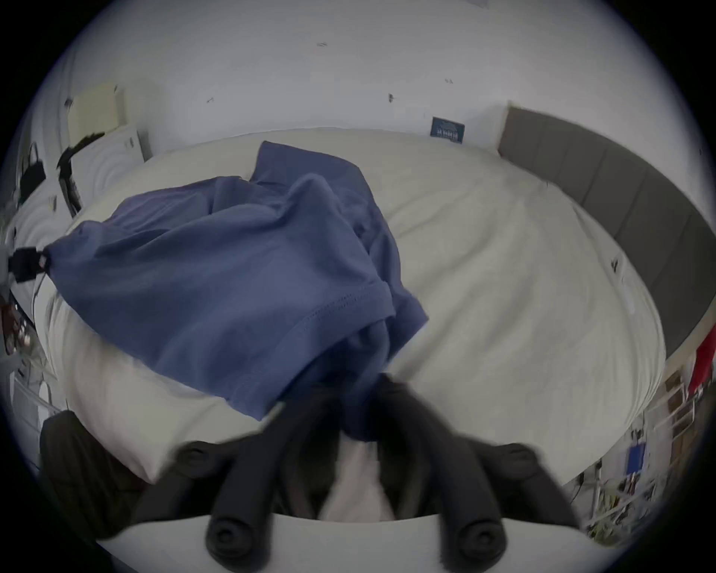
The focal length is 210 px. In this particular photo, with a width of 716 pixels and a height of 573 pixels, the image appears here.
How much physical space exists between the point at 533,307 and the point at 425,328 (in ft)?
0.419

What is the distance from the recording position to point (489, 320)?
0.497ft

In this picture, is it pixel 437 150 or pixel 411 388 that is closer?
pixel 411 388

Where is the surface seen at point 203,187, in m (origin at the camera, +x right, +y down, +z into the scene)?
(-0.214, -0.137, 0.220)

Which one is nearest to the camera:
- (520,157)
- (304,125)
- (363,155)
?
(363,155)

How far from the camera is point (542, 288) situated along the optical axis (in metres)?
0.180

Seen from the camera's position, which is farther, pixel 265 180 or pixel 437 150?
pixel 437 150

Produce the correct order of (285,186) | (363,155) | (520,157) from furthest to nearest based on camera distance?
(520,157)
(363,155)
(285,186)

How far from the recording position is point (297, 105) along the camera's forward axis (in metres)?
0.770

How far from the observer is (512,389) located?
0.115 m

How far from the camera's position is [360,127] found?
859 millimetres

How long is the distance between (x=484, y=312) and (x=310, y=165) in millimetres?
262

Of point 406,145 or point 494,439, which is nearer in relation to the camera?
point 494,439

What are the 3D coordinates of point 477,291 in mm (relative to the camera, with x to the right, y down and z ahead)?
(107, 4, 170)

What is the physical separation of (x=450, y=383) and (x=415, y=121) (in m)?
1.146

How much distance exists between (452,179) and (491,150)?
0.871 meters

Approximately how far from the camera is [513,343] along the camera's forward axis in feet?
0.455

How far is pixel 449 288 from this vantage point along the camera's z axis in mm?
170

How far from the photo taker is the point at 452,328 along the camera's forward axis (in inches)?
5.74

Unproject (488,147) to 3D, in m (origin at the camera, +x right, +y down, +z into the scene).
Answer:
(0.708, -0.755, 0.840)

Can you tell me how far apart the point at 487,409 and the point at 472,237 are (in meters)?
0.185

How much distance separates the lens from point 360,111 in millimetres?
800

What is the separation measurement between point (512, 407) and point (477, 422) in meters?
0.033
